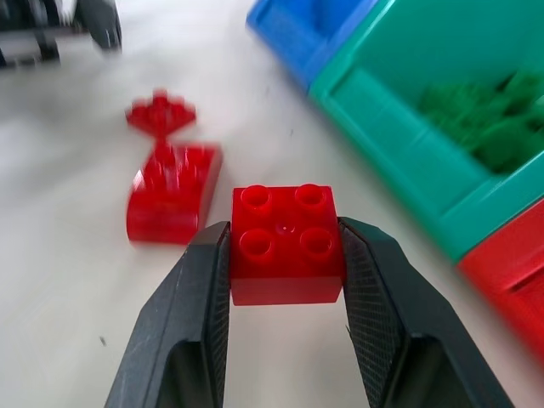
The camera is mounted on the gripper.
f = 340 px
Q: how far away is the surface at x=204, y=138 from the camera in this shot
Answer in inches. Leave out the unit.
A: 8.7
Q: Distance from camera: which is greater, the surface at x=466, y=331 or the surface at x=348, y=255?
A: surface at x=348, y=255
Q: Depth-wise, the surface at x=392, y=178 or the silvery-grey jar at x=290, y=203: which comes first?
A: Not in this picture
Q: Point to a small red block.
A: x=286, y=243
